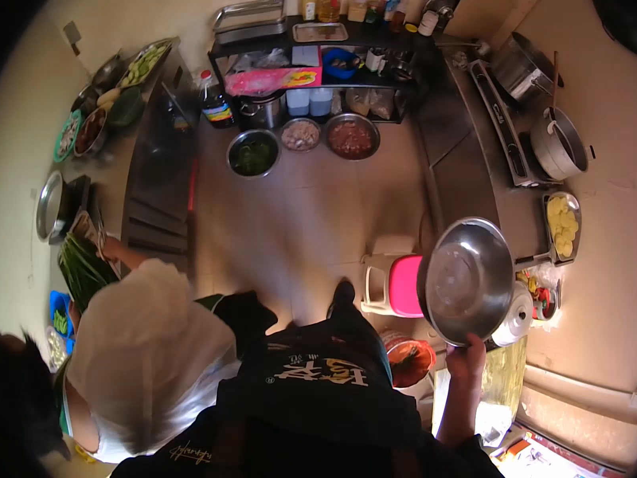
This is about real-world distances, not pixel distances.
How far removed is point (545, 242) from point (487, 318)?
0.834 metres

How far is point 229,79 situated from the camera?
3.335ft

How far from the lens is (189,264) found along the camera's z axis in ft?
4.513

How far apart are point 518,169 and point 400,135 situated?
98.0 centimetres

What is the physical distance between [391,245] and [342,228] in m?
0.330

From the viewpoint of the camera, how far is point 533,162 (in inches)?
27.90

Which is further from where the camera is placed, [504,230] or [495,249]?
[504,230]

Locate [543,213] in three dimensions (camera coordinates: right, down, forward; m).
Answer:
(1.038, -0.113, 0.772)

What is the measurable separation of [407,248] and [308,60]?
1.262 m

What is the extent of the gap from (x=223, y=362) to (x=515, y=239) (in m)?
1.219

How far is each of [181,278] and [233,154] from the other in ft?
3.995

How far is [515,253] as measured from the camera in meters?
0.853

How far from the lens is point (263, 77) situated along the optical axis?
3.535 feet

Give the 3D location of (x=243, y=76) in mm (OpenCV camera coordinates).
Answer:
(-407, -844, 1032)

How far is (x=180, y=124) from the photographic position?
4.151 ft

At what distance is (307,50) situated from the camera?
1073mm

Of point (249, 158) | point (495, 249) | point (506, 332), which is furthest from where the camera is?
point (249, 158)

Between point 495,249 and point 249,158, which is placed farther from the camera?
point 249,158

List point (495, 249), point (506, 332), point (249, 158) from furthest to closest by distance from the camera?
point (249, 158) → point (506, 332) → point (495, 249)

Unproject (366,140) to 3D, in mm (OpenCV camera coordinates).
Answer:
(325, -685, 1581)

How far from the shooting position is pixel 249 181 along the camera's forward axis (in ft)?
4.933

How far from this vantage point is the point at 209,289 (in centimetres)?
144.0

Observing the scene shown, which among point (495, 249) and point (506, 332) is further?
point (506, 332)
